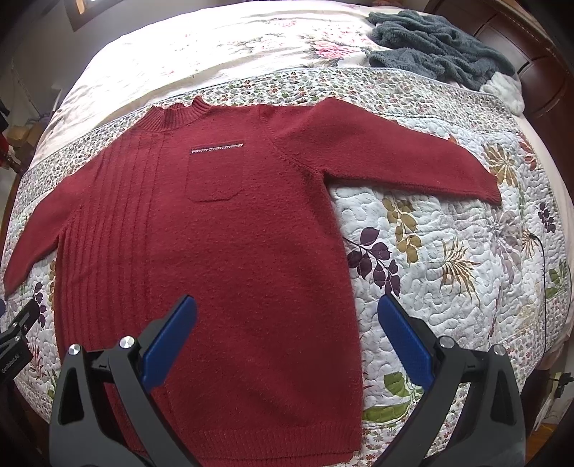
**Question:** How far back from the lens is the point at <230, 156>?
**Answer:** Seen from the camera, the point at <230, 156> lies at a depth of 30.6 cm.

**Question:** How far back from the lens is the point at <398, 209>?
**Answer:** Seen from the camera, the point at <398, 209> lies at a depth of 27.7 cm.

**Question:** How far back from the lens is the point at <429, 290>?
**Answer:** Seen from the camera, the point at <429, 290> lies at a depth of 24.5 cm.

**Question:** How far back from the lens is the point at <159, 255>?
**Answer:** Seen from the camera, the point at <159, 255> lies at a depth of 24.5 cm.

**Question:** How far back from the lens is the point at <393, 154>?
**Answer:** Seen from the camera, the point at <393, 154> lies at a depth of 29.2 cm.

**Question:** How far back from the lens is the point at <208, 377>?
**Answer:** Seen from the camera, the point at <208, 377> lies at a depth of 20.2 cm.

